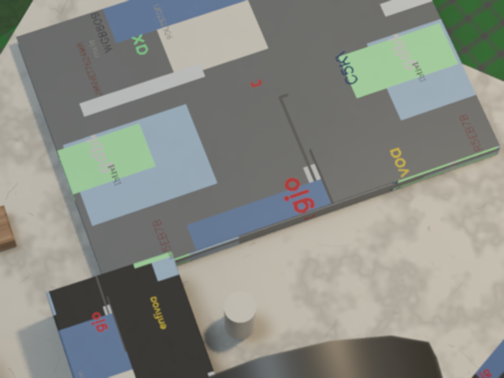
[request] The book at (246, 115): more than 510 millimetres from the lens or not?
A) Yes
B) No
[reply] A)
[request] If I drew a straight line from the book at (246, 115) to pixel (245, 20), how long would it be?
A) 61 millimetres
B) 31 millimetres
[reply] A)
[request] Please give distance of pixel (120, 231) from pixel (300, 152).
A) 207 millimetres
B) 111 millimetres
[reply] B)
